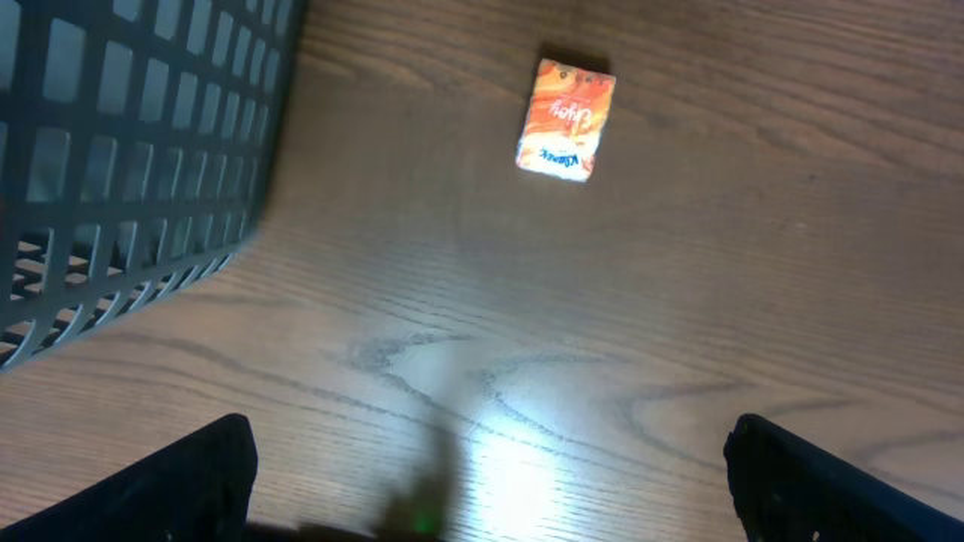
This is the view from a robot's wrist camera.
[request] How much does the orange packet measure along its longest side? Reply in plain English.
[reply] 7.3 centimeters, roughly.
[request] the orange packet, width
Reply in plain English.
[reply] Somewhere near 5.1 centimeters.
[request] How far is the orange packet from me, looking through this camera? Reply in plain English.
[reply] It's about 33.4 centimeters away.
